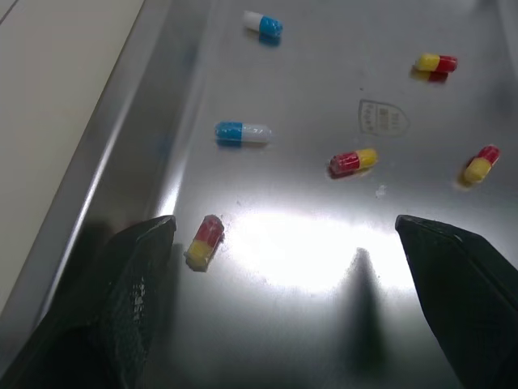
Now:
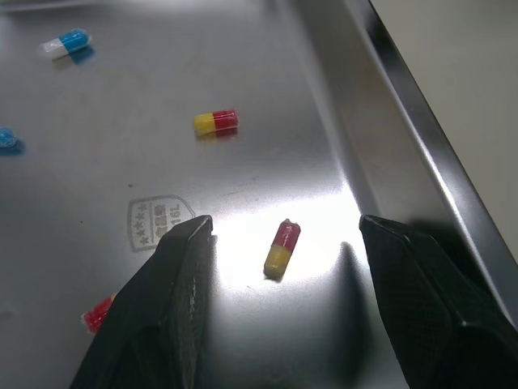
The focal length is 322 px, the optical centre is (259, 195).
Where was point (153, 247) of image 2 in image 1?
[381, 136]
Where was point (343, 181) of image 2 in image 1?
out of view
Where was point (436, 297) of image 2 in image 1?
on the gripper
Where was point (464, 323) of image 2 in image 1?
on the gripper
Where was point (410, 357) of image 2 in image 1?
on the gripper
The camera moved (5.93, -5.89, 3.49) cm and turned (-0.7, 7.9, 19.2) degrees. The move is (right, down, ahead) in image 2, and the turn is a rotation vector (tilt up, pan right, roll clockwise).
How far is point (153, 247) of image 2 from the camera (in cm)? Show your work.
In image 1: (381, 136)
Lens distortion: small
With the camera's turn undone = (381, 136) rotated by (0.7, -7.9, -19.2) degrees = (308, 106)
Parallax in x = 308 - 153 = 155 px
Pixels from centre = 308 - 259 = 49 px
Depth = (focal length * move right - pixels from centre * move ahead) / parallax = (322 * 5.93 - 49 * 3.49) / 155 = (1909.46 - 171.01) / 155 = 1738.45 / 155 = 11.2 cm
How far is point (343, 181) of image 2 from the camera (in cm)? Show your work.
In image 1: out of view, so can't triangulate
Estimated depth ≈ 12.5 cm
